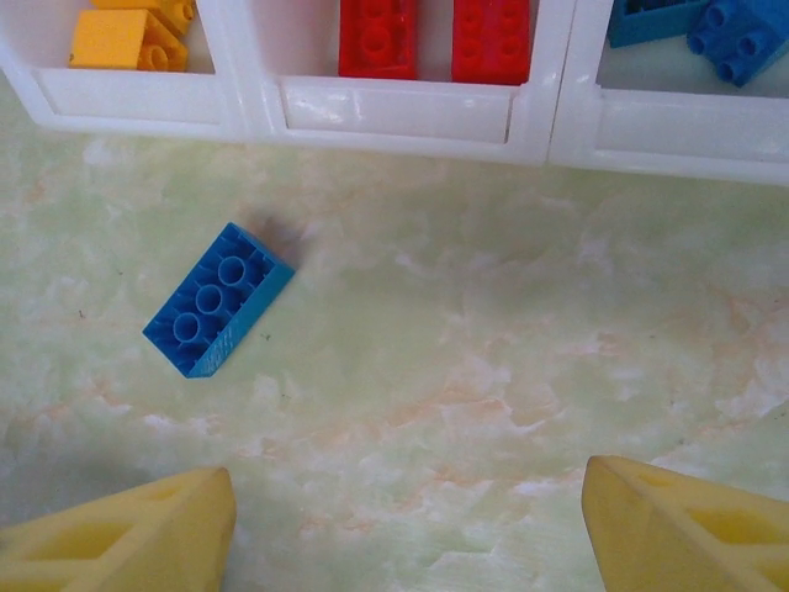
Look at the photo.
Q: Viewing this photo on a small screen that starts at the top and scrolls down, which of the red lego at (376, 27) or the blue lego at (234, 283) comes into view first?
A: the red lego
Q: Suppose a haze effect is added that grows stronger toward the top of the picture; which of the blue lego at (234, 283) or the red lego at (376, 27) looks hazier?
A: the red lego
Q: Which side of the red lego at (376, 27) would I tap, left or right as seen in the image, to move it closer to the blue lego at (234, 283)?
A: right
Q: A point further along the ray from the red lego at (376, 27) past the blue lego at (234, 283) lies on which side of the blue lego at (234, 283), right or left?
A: left
